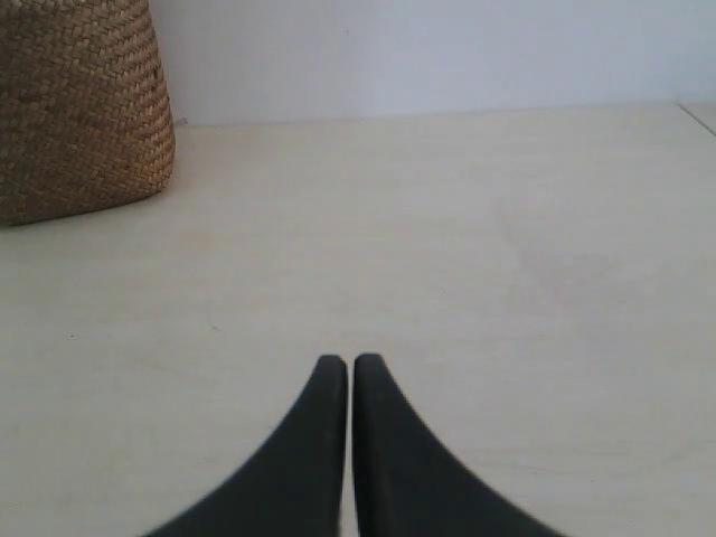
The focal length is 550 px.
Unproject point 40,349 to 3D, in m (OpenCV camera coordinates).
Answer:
(-0.213, 0.072, 0.376)

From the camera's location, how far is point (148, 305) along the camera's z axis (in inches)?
16.00

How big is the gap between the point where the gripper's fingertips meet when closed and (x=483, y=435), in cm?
20.9

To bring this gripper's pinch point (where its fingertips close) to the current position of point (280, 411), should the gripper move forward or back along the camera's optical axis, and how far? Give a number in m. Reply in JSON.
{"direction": "forward", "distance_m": 0.204}

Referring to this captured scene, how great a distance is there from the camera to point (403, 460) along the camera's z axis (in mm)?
76

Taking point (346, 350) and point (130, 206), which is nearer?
point (346, 350)

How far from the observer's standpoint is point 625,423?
0.304 m

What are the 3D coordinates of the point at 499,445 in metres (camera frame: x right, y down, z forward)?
(0.077, 0.108, 0.297)

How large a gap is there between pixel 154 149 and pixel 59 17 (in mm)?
133

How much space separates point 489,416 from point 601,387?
0.229ft

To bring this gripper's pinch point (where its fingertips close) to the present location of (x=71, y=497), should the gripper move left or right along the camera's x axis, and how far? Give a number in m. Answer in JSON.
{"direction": "left", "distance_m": 0.147}

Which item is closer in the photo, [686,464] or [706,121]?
[686,464]

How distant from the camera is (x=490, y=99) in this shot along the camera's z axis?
642mm

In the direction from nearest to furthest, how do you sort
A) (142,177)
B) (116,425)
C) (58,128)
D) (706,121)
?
(116,425) → (58,128) → (142,177) → (706,121)

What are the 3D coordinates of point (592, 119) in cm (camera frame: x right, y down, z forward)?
(26.3, -13.8, 61.8)

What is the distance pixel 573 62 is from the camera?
0.614m

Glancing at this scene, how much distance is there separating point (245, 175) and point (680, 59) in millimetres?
489

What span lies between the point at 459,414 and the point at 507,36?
44.0 cm

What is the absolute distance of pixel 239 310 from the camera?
396 millimetres

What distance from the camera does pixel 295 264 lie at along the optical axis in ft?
1.430

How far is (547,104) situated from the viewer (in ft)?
2.118

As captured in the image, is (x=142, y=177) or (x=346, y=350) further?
(x=142, y=177)

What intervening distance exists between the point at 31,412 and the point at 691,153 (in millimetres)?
590

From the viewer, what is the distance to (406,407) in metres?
0.092

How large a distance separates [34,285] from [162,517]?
0.243 m

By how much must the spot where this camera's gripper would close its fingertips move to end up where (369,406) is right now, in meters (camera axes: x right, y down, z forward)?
(0.003, -0.005, -0.028)

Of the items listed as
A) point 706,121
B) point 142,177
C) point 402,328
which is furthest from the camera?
point 706,121
